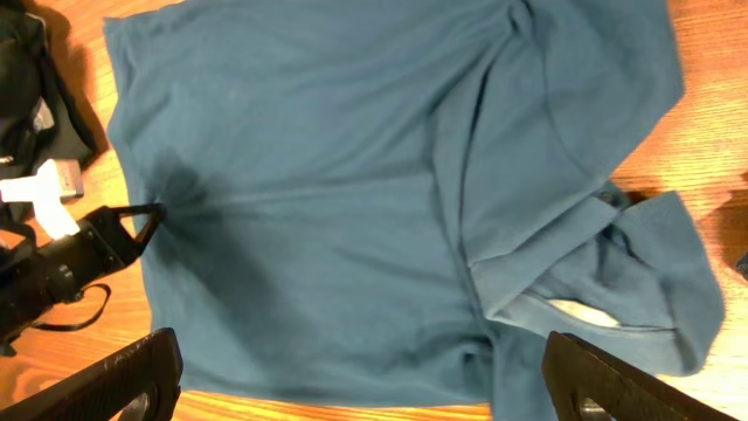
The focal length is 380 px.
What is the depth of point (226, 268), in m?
0.460
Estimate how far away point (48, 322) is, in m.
0.608
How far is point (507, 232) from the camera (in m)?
0.320
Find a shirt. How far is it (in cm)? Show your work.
Location: (350, 176)
Edge pixels: (168, 210), (686, 210)
Apparent size = 686 - 168 = 518 px
Physical size ≈ 53.3 cm
Distance from the camera = focal length × physical size / apparent size = 380 × 53.3 / 518 = 39.1 cm
